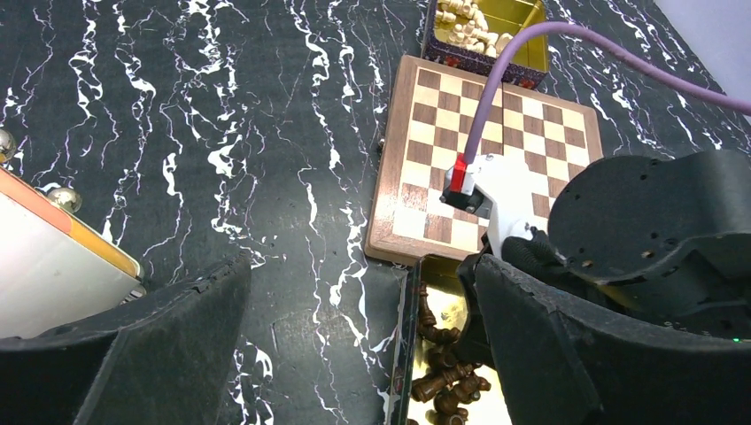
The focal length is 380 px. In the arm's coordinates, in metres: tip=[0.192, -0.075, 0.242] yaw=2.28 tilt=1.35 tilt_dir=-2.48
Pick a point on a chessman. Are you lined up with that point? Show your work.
Chessman: at (449, 385)
Going straight down, the gripper lands at: (314, 348)
Gap right in the picture ≈ 0.122 m
Gap up in the picture ≈ -0.032 m
Picture right, in the arm's axes = (cos(yaw), sin(yaw)) = (cos(2.28), sin(2.28)) = (-0.651, 0.759)
Picture up, in the arm's axes = (-sin(yaw), cos(yaw)) = (-0.759, -0.651)
Move = gap right × picture right + gap up × picture up = 0.122 × (-0.651, 0.759) + (-0.032) × (-0.759, -0.651) = (-0.055, 0.113) m
Target = tip + move = (0.192, -0.075) + (-0.055, 0.113) = (0.137, 0.038) m
Distance to move = √((-0.055)² + 0.113²) = 0.126 m
Lined up (within 0.02 m)? 0.126 ≥ 0.02, so no
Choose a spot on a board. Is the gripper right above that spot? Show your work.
Board: at (540, 127)
Going straight down, the gripper lands at: (314, 348)
Gap right in the picture ≈ 0.274 m
Gap up in the picture ≈ 0.280 m
Picture right, in the arm's axes = (cos(yaw), sin(yaw)) = (cos(2.28), sin(2.28)) = (-0.651, 0.759)
Picture up, in the arm's axes = (-sin(yaw), cos(yaw)) = (-0.759, -0.651)
Move = gap right × picture right + gap up × picture up = 0.274 × (-0.651, 0.759) + 0.280 × (-0.759, -0.651) = (-0.391, 0.026) m
Target = tip + move = (0.192, -0.075) + (-0.391, 0.026) = (-0.199, -0.049) m
Distance to move = √((-0.391)² + 0.026²) = 0.392 m
Lined up (within 0.02 m)? 0.392 ≥ 0.02, so no
